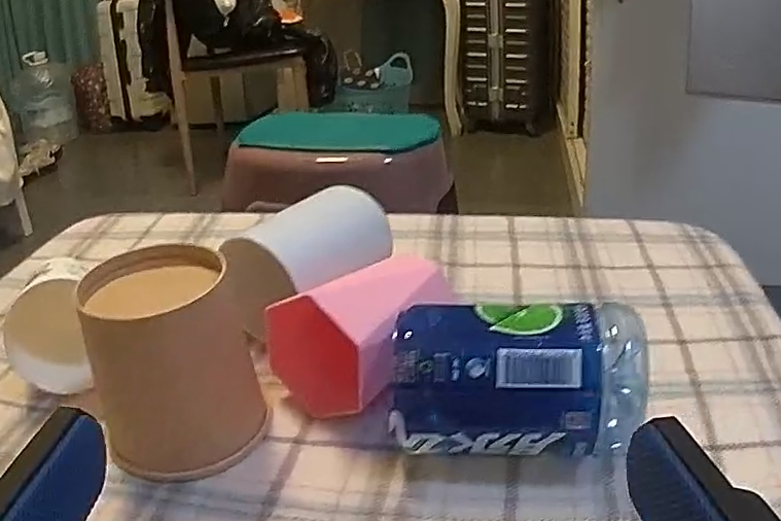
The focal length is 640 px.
<question>If this photo were mirrored left-to-right, would the plain white cup at pixel (x=338, y=232) then appear to the left of the blue bottle at pixel (x=503, y=380)?
(A) yes
(B) no</question>
<answer>(B) no</answer>
<question>After releasing the blue bottle at pixel (x=503, y=380), which way in the camera image should the wrist move to get to the brown paper cup at pixel (x=177, y=389), left or right?
(A) right
(B) left</question>
<answer>(B) left</answer>
<question>If you cropped rows off the top of the photo one at a time, which of the blue bottle at pixel (x=503, y=380) or the plain white cup at pixel (x=338, y=232) would disappear first?
(A) the blue bottle
(B) the plain white cup</question>
<answer>(B) the plain white cup</answer>
<question>From the camera's view, which of the two is not the leftmost: the plain white cup at pixel (x=338, y=232) or the brown paper cup at pixel (x=177, y=389)?
(A) the plain white cup
(B) the brown paper cup</question>
<answer>(A) the plain white cup</answer>
<question>Would an on-camera flash light the brown paper cup at pixel (x=177, y=389) more strongly than the plain white cup at pixel (x=338, y=232)?
(A) yes
(B) no</question>
<answer>(A) yes</answer>
<question>A horizontal line sweeps up the photo from the bottom edge. Which of the brown paper cup at pixel (x=177, y=389) or the plain white cup at pixel (x=338, y=232) does it touch first?
(A) the plain white cup
(B) the brown paper cup</question>
<answer>(B) the brown paper cup</answer>
